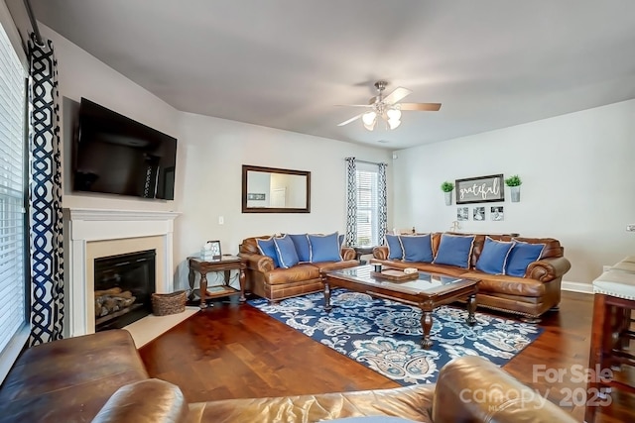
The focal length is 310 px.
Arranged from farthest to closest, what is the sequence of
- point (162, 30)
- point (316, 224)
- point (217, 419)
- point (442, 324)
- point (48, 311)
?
point (316, 224) > point (442, 324) > point (162, 30) > point (48, 311) > point (217, 419)

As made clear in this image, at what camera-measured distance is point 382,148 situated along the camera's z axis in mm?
6699

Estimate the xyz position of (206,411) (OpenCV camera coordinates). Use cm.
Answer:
(-41, 75, 117)

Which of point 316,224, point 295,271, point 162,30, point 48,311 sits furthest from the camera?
point 316,224

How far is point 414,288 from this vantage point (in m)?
2.97

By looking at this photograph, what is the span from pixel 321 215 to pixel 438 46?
3631 millimetres

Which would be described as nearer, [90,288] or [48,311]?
[48,311]

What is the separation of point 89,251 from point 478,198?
220 inches

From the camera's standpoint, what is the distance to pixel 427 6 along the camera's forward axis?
2.15 m

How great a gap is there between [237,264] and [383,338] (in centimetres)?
217

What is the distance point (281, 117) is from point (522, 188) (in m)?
3.93

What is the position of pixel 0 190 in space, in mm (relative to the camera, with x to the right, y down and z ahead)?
(-1714, -113, 1701)

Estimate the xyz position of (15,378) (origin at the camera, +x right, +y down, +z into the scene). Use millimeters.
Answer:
(-1351, 750, 1406)

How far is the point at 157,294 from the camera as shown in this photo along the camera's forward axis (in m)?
3.61

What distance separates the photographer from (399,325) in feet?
10.5

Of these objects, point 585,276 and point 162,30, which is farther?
point 585,276

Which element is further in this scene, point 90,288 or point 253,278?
point 253,278

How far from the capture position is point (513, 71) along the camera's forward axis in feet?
10.3

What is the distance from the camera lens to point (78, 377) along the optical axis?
1.41m

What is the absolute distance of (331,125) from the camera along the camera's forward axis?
4.98 m

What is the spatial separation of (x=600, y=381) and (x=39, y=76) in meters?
3.90

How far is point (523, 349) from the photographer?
2.66 m

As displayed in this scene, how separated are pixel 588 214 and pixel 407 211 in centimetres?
297
